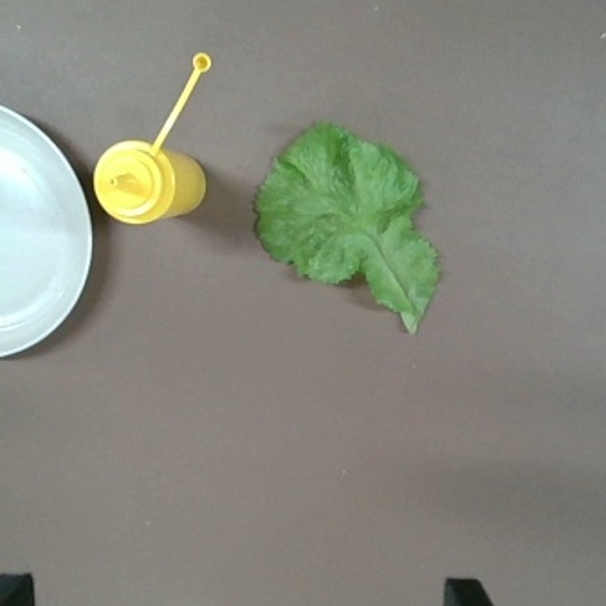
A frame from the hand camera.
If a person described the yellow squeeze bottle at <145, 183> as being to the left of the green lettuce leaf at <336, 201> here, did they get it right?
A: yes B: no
A
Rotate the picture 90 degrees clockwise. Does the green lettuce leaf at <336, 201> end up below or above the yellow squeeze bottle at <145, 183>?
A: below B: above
A
